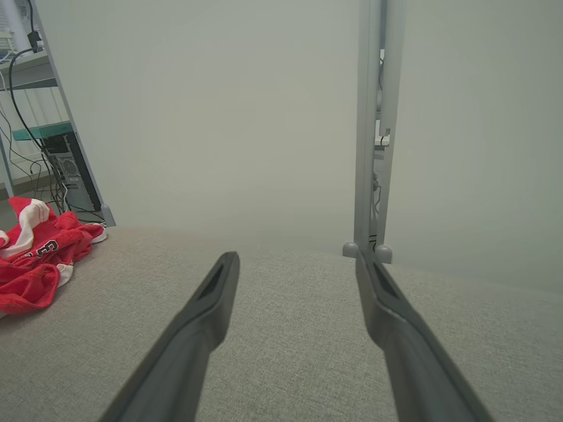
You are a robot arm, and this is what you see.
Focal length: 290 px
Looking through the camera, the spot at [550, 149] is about 18in away.
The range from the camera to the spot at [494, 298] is 12in.
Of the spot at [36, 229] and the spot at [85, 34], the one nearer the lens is the spot at [36, 229].
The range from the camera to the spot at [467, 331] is 10in.
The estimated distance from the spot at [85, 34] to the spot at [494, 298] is 43in.
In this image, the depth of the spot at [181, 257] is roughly 17in.
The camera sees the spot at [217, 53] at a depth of 26in.
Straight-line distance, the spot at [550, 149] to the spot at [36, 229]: 31in.
